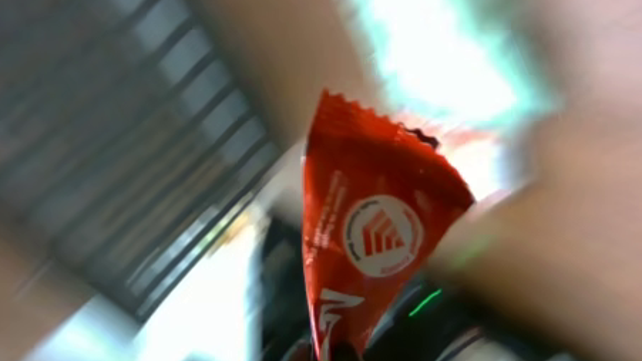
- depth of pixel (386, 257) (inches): 4
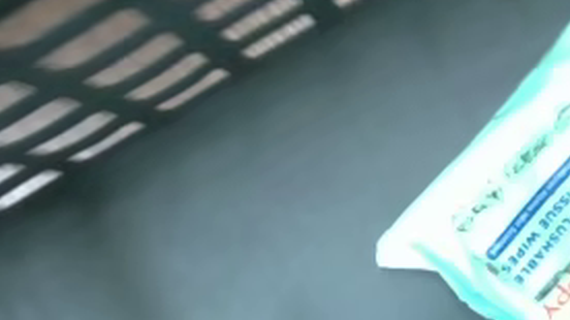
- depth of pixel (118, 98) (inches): 9
